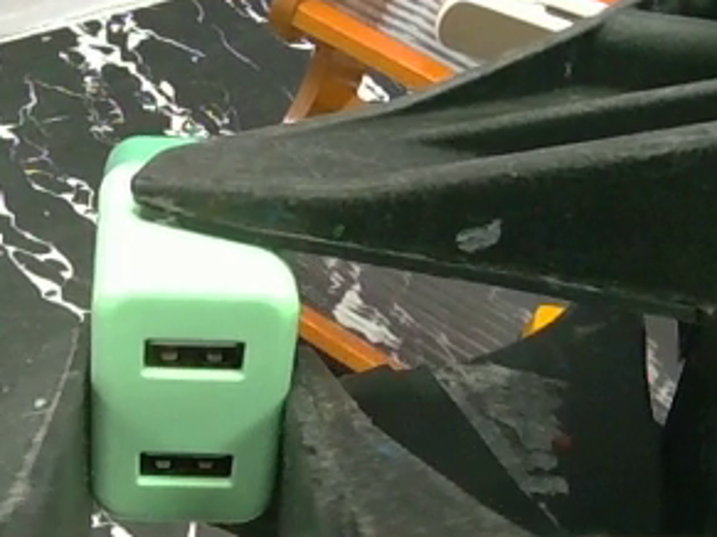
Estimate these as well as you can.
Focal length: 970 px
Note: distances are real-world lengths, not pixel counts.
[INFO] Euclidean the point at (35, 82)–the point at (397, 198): 524 mm
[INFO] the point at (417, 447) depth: 155 mm
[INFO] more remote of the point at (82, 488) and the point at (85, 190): The point at (85, 190)
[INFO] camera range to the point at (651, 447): 167 mm
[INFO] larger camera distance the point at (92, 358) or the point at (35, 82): The point at (35, 82)
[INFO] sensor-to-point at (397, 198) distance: 115 mm
